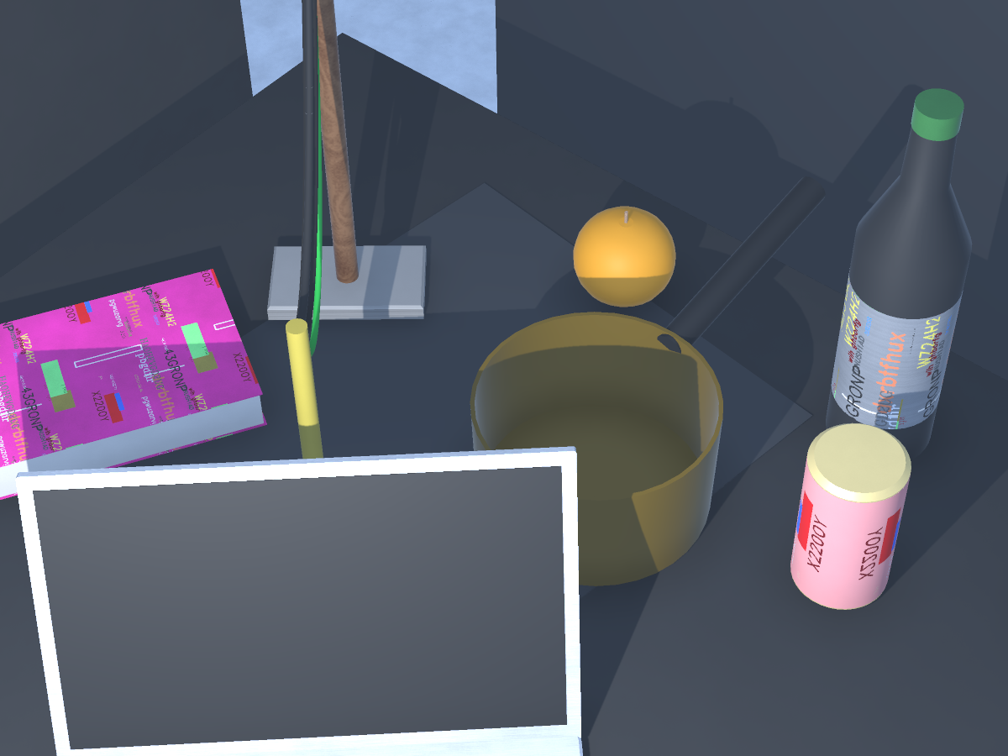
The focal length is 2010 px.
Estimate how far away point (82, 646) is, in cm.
122.5
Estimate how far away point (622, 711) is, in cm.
129.5
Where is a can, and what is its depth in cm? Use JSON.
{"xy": [849, 515], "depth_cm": 127.0}
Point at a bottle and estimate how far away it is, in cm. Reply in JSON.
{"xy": [905, 287], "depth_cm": 130.2}
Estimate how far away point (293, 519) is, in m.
1.194
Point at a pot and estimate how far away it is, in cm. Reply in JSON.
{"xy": [627, 411], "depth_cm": 146.3}
